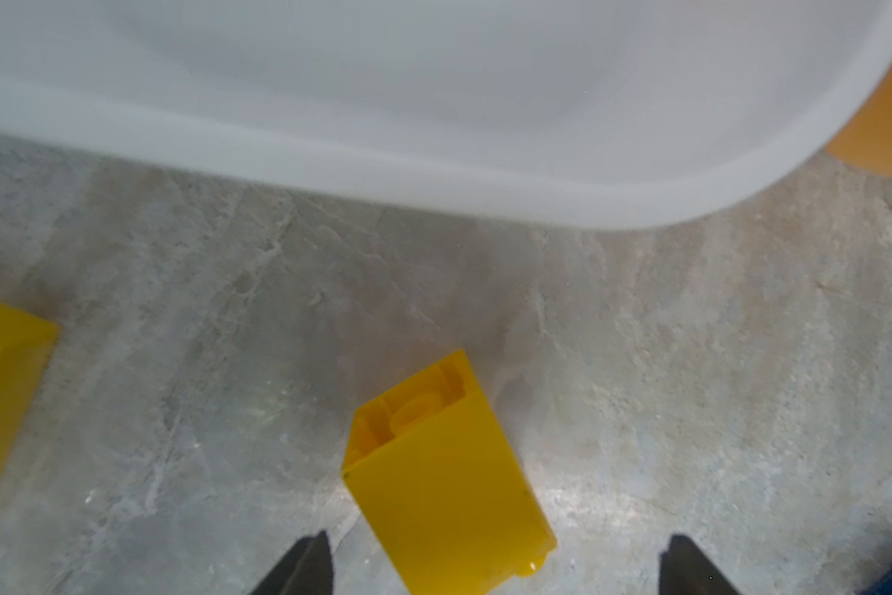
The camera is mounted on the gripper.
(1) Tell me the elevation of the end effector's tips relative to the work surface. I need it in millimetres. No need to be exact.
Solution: 44 mm
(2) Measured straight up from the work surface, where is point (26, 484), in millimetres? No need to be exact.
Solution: 0 mm
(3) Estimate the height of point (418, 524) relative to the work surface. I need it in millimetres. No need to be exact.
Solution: 30 mm
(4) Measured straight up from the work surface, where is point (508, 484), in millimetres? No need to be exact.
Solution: 30 mm
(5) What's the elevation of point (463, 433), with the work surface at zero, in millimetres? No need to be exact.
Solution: 30 mm
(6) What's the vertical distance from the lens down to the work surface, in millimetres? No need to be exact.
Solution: 129 mm
